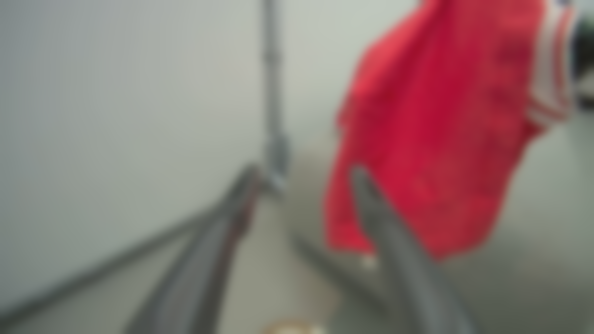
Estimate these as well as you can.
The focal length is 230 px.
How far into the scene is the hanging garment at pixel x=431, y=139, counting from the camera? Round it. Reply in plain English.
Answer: Looking through the camera, the hanging garment at pixel x=431, y=139 is about 7 in away.
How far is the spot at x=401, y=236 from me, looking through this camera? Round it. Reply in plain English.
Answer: Seen from the camera, the spot at x=401, y=236 lies at a depth of 3 in.
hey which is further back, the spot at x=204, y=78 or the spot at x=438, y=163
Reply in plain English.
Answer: Of the spot at x=204, y=78 and the spot at x=438, y=163, the one farther from the camera is the spot at x=204, y=78.
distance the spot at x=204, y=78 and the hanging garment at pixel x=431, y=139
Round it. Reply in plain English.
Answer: The distance from the spot at x=204, y=78 to the hanging garment at pixel x=431, y=139 is 22 in.
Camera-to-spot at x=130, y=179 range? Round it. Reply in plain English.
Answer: From where the picture was taken, the spot at x=130, y=179 is about 21 in away.
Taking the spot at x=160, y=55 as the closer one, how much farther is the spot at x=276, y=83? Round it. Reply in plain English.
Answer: Relative to the camera, the spot at x=276, y=83 is deeper than the spot at x=160, y=55 by 9 in.
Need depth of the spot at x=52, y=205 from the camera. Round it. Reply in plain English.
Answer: From the viewpoint of this photo, the spot at x=52, y=205 is 17 in away.
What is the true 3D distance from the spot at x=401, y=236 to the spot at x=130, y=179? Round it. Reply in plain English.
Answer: A straight line from the spot at x=401, y=236 to the spot at x=130, y=179 would be 25 in long.
